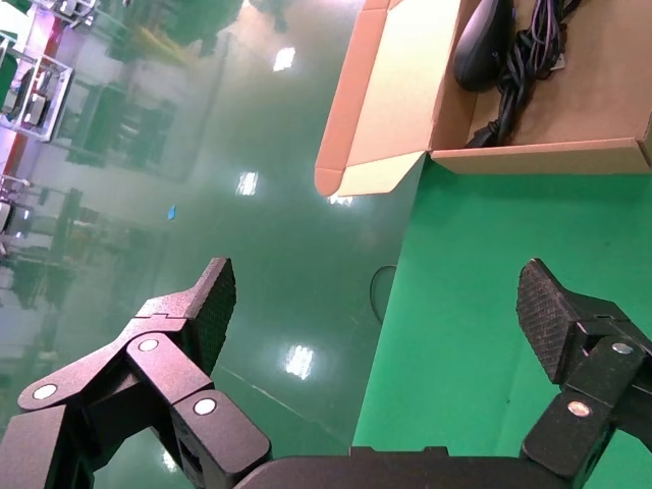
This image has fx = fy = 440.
Comparing how far the spot at pixel (595, 352) and the spot at pixel (302, 360) are from the camera, the nearer is the spot at pixel (595, 352).
The distance from the camera to the spot at pixel (176, 395) is 92 mm.
Along the camera's viewing axis, the spot at pixel (630, 167) is 333 mm out.
Measured in 3D, the distance from the spot at pixel (630, 167) to the spot at pixel (554, 100) is 102 mm.
The distance from the camera to the spot at pixel (390, 333) is 464 mm.
The distance from the spot at pixel (297, 21) to the spot at pixel (302, 360) is 1545 mm.
From the lens, the spot at pixel (297, 21) is about 2089 mm away.
The spot at pixel (176, 395) and the spot at pixel (390, 333) are 391 mm apart.
